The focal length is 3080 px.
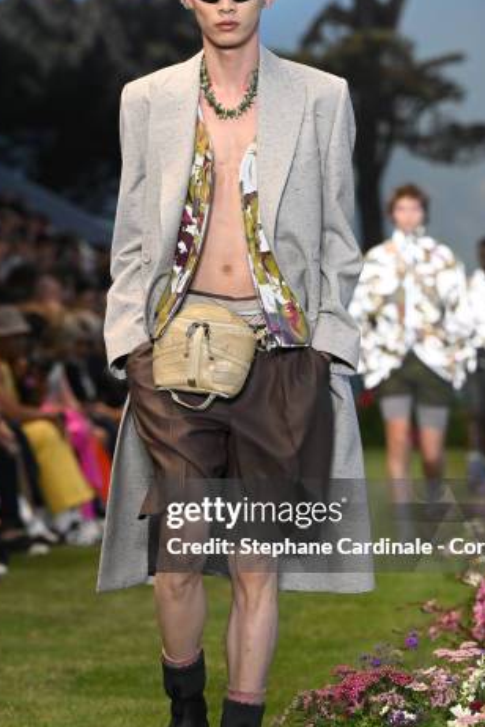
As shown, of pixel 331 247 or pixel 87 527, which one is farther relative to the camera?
pixel 87 527

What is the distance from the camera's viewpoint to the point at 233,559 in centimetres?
765

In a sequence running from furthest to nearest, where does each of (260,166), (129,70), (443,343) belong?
(129,70), (443,343), (260,166)

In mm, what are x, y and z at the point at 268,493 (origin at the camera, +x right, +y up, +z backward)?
(64, -321, -7613)

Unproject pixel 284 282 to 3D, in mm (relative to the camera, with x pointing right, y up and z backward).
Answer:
(103, 201, -7613)

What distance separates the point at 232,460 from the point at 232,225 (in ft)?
1.92

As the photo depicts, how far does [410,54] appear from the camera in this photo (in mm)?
48185

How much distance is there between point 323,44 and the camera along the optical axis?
1871 inches

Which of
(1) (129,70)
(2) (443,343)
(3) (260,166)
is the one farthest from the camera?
(1) (129,70)

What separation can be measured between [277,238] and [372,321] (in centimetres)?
910

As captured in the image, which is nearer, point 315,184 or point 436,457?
point 315,184

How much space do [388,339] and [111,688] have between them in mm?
6162

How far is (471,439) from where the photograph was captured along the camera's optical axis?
74.9 feet

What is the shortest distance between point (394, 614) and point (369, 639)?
113 centimetres

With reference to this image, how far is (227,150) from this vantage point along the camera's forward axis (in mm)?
7720

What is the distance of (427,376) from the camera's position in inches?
655

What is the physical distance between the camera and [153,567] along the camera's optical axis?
7.76 metres

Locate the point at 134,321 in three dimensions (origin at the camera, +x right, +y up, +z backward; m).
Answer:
(-0.27, 0.10, -7.68)

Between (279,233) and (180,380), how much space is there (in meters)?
0.46

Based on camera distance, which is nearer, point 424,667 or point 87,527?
point 424,667

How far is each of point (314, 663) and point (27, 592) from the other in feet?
11.5

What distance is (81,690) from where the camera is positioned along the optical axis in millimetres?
10797

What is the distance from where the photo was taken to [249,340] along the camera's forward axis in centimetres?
754
